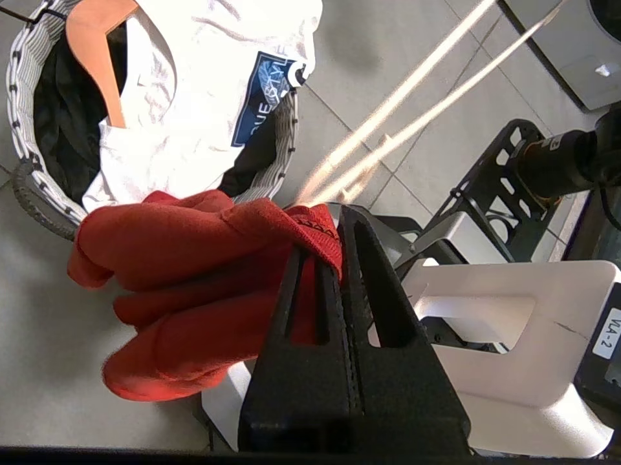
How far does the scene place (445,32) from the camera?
52.87 inches

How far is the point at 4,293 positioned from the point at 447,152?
1150 millimetres

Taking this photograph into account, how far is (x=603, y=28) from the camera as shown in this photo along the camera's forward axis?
4.691 feet

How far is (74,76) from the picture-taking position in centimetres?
53.9

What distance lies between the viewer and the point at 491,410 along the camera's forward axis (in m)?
0.320

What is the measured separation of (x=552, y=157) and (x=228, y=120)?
0.449m

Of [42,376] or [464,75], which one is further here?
[464,75]

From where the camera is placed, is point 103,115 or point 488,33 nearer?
point 103,115

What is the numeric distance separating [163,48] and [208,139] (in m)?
0.132

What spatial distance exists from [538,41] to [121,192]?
1.600m

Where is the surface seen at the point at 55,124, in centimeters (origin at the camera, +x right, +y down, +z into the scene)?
(-33.1, -14.0, 53.7)

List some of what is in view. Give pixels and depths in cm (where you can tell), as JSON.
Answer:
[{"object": "garment", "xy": [178, 278]}, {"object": "basket", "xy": [19, 97], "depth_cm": 48.8}]

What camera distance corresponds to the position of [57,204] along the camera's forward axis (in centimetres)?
49.0

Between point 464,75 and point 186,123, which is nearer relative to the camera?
point 186,123

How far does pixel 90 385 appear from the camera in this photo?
775mm

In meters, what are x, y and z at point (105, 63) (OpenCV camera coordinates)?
(-0.259, -0.214, 0.525)

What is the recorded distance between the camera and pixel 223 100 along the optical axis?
57.3 centimetres

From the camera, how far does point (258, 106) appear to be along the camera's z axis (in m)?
0.577
